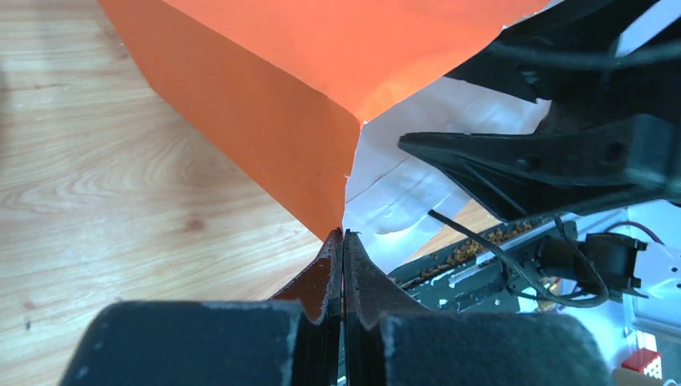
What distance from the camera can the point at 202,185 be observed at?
0.32m

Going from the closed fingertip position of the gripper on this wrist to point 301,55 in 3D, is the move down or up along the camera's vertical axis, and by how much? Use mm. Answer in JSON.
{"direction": "up", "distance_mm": 61}

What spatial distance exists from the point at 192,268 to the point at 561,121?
31.1 centimetres

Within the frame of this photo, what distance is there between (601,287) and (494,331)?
54.7cm

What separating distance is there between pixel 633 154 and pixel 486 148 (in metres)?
0.06

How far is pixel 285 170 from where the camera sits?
0.481 feet

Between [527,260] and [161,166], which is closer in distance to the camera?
[161,166]

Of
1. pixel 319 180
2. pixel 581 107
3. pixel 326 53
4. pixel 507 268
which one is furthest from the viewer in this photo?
pixel 507 268

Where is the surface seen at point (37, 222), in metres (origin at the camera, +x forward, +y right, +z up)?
(0.266, -0.241, -0.020)

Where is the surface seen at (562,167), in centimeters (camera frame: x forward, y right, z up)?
(12.9, 8.1, 1.1)

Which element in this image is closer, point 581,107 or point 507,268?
point 581,107

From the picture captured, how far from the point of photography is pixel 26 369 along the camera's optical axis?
0.27 m

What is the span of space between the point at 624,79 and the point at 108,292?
1.222ft

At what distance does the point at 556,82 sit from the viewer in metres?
0.19

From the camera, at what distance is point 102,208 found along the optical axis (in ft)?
0.94

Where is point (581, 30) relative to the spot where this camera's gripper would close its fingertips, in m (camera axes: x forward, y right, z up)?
(0.008, 0.109, 0.093)

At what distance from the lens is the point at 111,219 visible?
0.29 m

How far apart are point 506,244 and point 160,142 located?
488mm

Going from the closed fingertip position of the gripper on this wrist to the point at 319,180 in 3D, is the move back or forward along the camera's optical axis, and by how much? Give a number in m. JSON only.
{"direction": "back", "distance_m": 0.022}

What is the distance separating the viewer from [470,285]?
49.9cm

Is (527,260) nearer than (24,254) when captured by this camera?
No

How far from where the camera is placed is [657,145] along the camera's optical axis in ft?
0.34

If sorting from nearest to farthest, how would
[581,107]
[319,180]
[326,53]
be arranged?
[326,53] < [319,180] < [581,107]

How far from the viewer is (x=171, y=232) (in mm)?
312

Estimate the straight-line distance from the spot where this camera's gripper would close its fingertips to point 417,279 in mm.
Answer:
339

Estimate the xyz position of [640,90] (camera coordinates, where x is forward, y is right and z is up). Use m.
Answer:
(0.131, 0.112, 0.040)

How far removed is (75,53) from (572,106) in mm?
356
